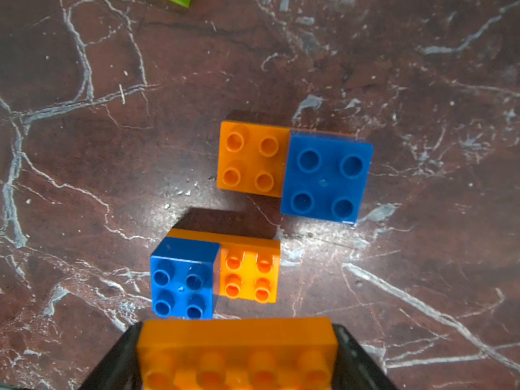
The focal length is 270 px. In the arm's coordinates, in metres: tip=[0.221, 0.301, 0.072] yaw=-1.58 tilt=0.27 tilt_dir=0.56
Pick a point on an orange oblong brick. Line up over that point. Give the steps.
Orange oblong brick: pixel (255, 366)
Where the gripper would land: (236, 338)
Error right in the picture ≈ 0.008 m
Error up in the picture ≈ 0.002 m
Picture right, in the arm's axes = (cos(yaw), sin(yaw)) = (cos(-1.58), sin(-1.58)) = (-0.009, -1.000)
Picture up, in the arm's axes = (-sin(yaw), cos(yaw)) = (1.000, -0.009)
Move = error right * picture right + error up * picture up = 0.008 * (-0.009, -1.000) + 0.002 * (1.000, -0.009) = (0.002, -0.008) m
Target = tip + move = (0.221, 0.301) + (0.002, -0.008) = (0.223, 0.293) m
Length of the move = sqrt(0.002^2 + (-0.008)^2) = 0.008 m
Already lined up (within 0.02 m)? 0.008 < 0.02, so yes
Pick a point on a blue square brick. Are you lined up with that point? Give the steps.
Blue square brick: pixel (328, 161)
Where the gripper would land: (236, 338)
Error right in the picture ≈ 0.032 m
Error up in the picture ≈ 0.054 m
Picture right, in the arm's axes = (cos(yaw), sin(yaw)) = (cos(-1.58), sin(-1.58)) = (-0.009, -1.000)
Picture up, in the arm's axes = (-sin(yaw), cos(yaw)) = (1.000, -0.009)
Move = error right * picture right + error up * picture up = 0.032 * (-0.009, -1.000) + 0.054 * (1.000, -0.009) = (0.054, -0.032) m
Target = tip + move = (0.221, 0.301) + (0.054, -0.032) = (0.275, 0.269) m
Length of the move = sqrt(0.054^2 + (-0.032)^2) = 0.063 m
Lined up (within 0.02 m)? 0.063 >= 0.02, so no
